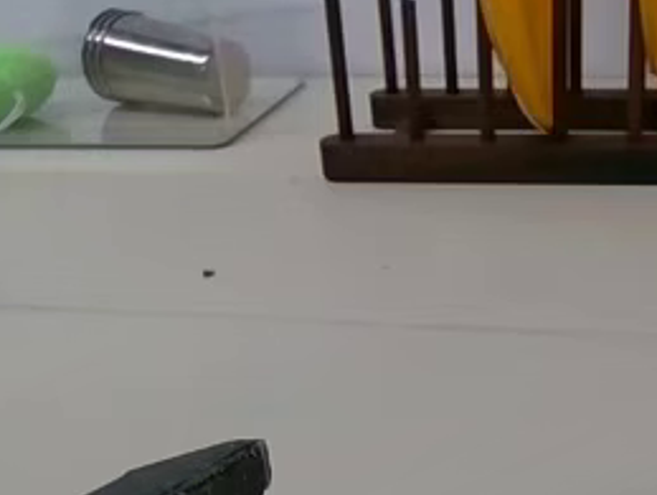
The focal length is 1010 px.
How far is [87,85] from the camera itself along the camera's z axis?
0.684 meters

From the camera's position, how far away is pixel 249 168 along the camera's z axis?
0.563 metres

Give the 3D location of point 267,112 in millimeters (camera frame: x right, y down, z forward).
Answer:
(-35, -83, 661)

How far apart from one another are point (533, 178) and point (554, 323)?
15.8 cm

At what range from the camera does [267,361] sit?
1.155 ft

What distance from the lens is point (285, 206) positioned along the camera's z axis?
1.653 feet

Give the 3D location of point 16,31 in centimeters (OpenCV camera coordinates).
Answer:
(-18.2, -12.6, 65.9)

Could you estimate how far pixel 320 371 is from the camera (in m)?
0.341

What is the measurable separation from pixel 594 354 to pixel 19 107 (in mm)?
433

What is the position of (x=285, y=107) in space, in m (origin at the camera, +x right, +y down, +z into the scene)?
(-0.025, -0.088, 0.673)

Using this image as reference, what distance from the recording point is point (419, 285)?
401mm

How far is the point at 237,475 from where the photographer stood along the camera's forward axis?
0.313ft

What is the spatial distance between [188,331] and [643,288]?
0.173m

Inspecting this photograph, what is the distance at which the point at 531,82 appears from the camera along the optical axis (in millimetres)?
469

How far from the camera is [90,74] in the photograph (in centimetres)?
67.6
